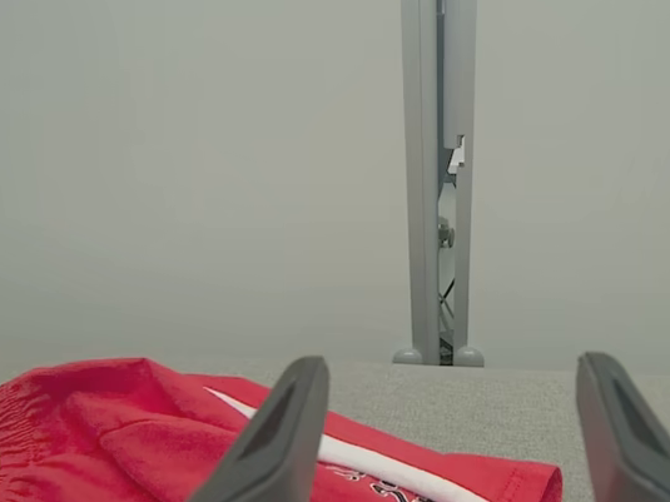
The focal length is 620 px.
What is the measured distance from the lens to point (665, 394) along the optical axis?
1.313 feet

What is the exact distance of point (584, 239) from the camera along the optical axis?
2.237ft

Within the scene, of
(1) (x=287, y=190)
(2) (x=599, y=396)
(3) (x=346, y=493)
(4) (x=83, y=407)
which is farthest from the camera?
(1) (x=287, y=190)

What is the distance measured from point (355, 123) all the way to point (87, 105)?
11.77 inches

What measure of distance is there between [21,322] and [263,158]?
400 millimetres

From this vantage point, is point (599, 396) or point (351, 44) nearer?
point (599, 396)

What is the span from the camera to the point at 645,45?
0.609 m

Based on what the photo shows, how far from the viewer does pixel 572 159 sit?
2.168 feet

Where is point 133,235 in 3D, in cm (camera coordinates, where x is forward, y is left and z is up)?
(79.8, 23.7, 1.5)

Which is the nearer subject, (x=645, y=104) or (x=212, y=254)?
(x=645, y=104)

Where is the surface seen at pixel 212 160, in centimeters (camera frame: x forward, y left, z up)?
(74.8, 13.5, 9.9)

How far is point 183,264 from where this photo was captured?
79.6 cm

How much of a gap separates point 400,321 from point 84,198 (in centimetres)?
39.7

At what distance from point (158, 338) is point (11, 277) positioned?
0.194m

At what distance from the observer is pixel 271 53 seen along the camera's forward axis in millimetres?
698

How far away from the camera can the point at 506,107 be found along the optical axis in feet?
2.179

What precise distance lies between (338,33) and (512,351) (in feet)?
1.361

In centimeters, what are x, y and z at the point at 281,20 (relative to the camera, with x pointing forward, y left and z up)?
(68.6, 5.3, 23.6)

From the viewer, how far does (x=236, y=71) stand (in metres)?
0.712

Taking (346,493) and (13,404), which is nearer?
(346,493)

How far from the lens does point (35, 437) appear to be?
0.336m

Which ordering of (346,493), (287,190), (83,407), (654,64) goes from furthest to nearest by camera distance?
(287,190)
(654,64)
(83,407)
(346,493)

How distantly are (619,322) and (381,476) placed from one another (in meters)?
0.522
